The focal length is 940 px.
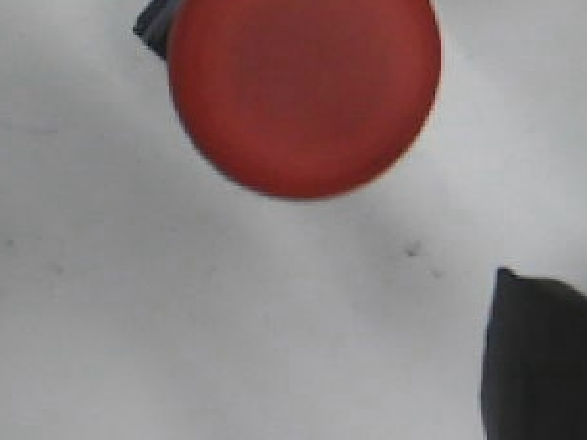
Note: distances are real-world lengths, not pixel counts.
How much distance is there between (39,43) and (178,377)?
0.081 meters

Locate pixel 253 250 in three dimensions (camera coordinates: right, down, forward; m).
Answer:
(-0.009, 0.007, 0.213)

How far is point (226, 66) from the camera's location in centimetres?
12.7

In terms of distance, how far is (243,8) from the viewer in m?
0.126

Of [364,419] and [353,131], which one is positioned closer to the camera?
[353,131]

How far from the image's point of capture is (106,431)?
0.217m

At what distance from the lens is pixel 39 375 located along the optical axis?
0.692ft

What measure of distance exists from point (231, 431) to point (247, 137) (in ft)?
0.363

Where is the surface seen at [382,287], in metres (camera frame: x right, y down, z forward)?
(0.020, 0.015, 0.221)

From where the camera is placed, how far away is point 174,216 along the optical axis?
0.208 meters

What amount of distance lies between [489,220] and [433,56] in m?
0.095

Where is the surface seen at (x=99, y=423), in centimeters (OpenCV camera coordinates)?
(-4.4, 4.6, 21.6)

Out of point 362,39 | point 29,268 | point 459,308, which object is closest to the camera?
point 362,39

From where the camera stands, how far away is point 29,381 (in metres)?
0.211

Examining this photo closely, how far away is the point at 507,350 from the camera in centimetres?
12.2

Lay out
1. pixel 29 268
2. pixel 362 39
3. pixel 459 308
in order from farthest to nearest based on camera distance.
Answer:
1. pixel 459 308
2. pixel 29 268
3. pixel 362 39

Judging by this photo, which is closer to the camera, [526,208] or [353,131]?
[353,131]

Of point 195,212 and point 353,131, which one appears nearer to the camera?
point 353,131

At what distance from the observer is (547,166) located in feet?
0.726

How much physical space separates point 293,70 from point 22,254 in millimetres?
99

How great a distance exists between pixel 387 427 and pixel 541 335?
0.406 ft

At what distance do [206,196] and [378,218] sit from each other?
0.039 meters

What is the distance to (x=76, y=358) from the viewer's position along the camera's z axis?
0.212 meters
